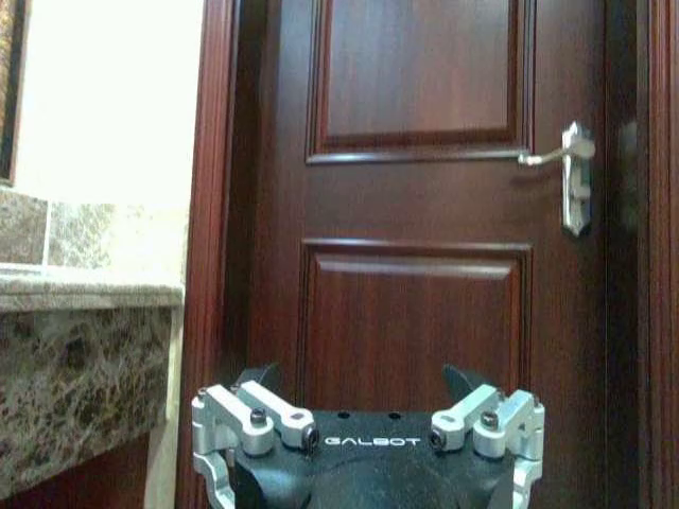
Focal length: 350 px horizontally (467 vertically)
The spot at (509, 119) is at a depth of 657 mm.
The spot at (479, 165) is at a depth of 664 mm.
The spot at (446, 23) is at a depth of 700 mm.
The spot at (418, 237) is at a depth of 683 mm.
